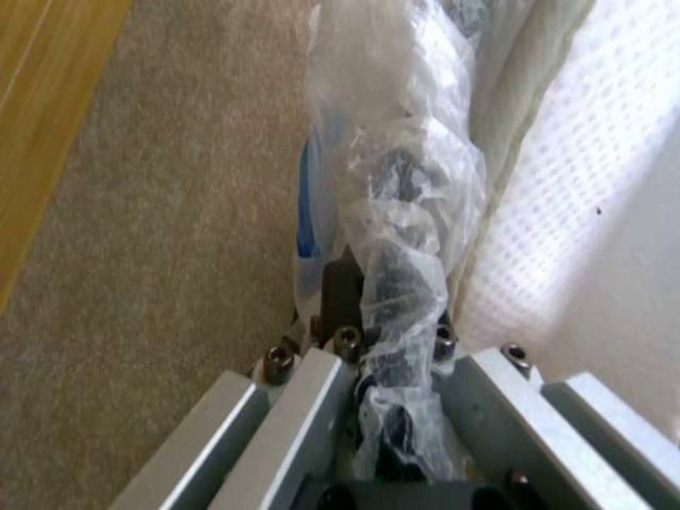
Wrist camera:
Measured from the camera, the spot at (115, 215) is 36.0 centimeters away.
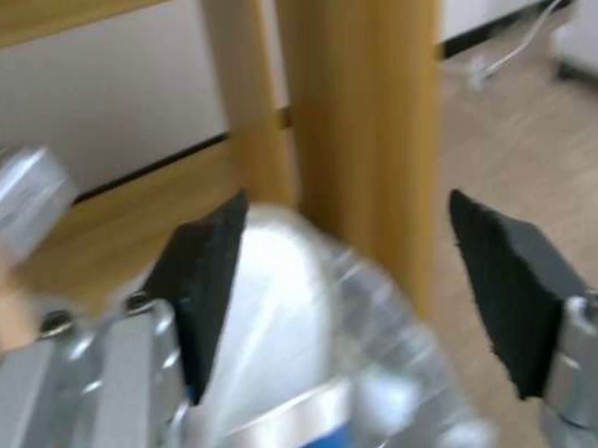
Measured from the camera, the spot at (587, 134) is 83.6 centimeters away.
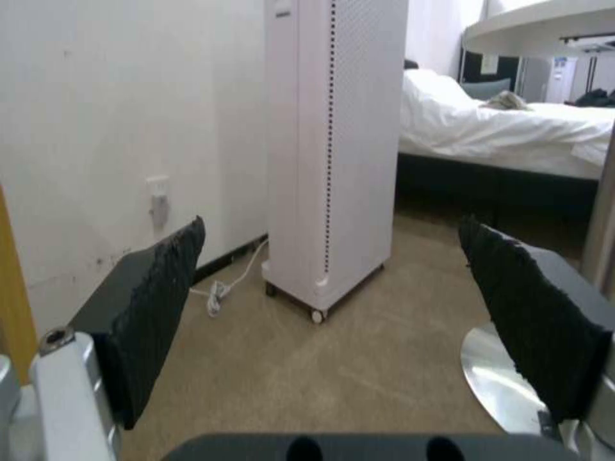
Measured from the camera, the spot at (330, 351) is 106.1 centimeters away.
